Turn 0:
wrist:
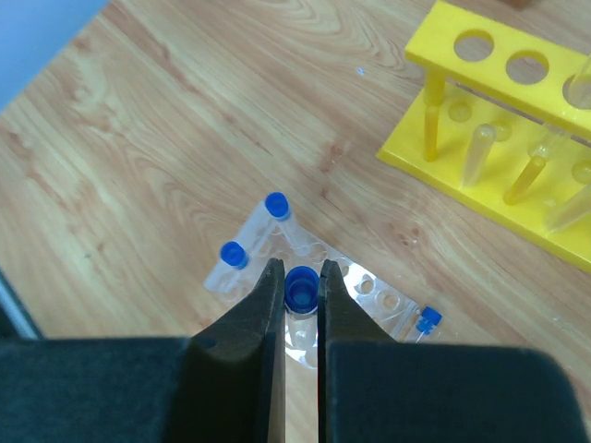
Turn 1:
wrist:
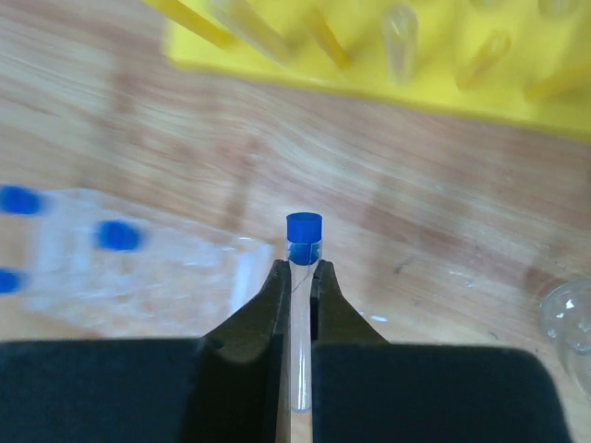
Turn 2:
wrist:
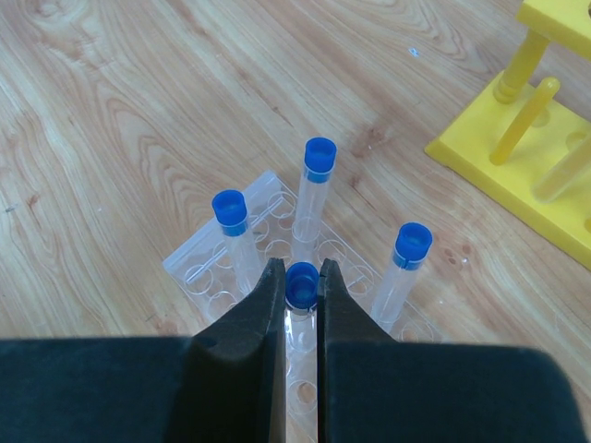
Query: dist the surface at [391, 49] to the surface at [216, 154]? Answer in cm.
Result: 14.6 centimetres
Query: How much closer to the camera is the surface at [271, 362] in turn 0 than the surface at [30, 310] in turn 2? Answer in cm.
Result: 17.6 centimetres
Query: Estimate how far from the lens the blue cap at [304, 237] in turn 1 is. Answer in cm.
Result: 13.5 centimetres
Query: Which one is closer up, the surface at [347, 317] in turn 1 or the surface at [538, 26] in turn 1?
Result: the surface at [347, 317] in turn 1
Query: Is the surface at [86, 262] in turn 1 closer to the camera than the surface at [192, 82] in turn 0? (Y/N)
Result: Y
